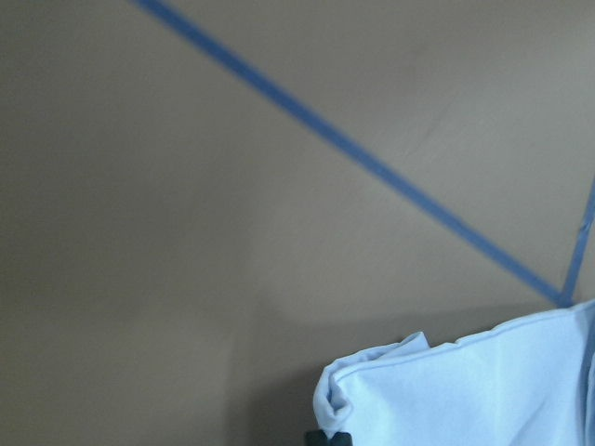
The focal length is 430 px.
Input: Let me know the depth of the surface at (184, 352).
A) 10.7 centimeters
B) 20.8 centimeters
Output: B
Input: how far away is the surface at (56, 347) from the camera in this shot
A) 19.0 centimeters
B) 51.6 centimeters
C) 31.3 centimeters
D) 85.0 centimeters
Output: A
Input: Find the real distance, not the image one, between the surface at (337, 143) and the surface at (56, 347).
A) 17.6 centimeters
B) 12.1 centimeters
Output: A
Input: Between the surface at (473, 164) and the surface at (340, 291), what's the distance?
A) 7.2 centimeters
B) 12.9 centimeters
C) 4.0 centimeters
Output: B
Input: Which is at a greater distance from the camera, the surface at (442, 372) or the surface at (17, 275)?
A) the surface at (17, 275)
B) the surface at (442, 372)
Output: B
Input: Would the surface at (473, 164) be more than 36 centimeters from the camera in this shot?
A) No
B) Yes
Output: A
